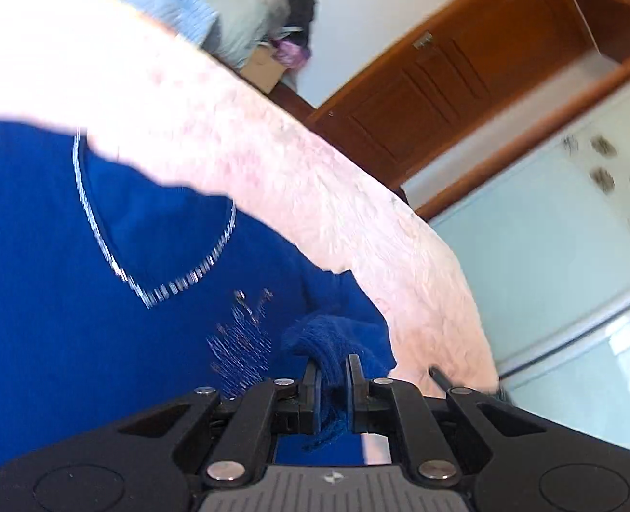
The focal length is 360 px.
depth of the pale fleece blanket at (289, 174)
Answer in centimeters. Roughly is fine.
Around 50 centimeters.
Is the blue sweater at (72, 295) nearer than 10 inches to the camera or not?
Yes.
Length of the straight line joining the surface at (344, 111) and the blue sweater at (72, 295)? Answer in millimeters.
Around 2379 millimeters.
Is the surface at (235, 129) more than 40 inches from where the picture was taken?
No.
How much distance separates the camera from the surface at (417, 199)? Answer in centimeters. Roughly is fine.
Around 264 centimeters.
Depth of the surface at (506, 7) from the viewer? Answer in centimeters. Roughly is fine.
Around 171 centimeters.
